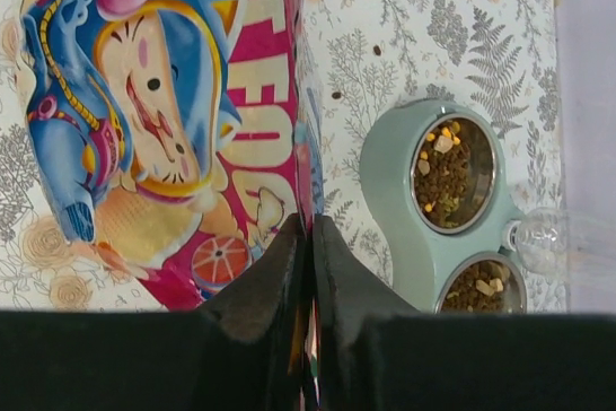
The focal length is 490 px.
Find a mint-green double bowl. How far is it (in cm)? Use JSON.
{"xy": [432, 250], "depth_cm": 47.1}
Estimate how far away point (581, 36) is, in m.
0.62
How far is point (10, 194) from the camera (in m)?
0.35
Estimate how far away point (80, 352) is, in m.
0.03
